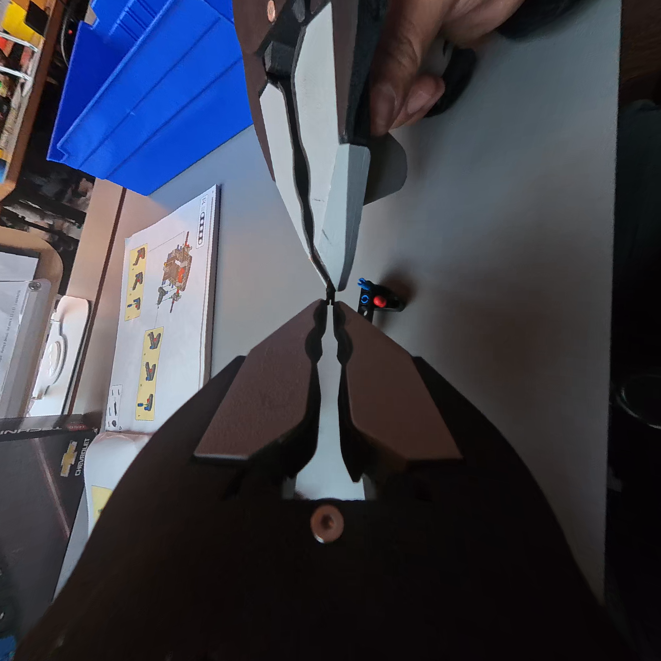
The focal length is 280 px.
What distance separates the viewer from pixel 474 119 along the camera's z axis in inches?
6.54

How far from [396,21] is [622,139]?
223mm

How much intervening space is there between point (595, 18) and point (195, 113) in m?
0.306

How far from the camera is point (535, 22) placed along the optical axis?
149 millimetres

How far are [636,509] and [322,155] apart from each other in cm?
22.8

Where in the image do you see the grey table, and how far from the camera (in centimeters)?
(483, 250), 15.2 centimeters

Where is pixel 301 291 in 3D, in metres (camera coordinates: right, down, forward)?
(-0.022, -0.030, 0.216)

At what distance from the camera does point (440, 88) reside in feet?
0.489

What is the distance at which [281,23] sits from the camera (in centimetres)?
11.2

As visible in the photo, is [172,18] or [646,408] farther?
[172,18]

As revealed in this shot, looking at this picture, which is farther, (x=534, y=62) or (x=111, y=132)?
(x=111, y=132)

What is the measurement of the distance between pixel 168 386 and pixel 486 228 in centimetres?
30.4

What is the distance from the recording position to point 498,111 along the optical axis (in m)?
0.160

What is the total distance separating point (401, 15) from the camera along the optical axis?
10.3cm

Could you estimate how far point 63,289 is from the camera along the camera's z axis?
1273 mm

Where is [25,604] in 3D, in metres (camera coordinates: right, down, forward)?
(-0.357, 0.321, 0.325)

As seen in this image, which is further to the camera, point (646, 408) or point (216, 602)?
point (646, 408)

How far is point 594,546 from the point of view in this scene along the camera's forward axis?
0.111 metres
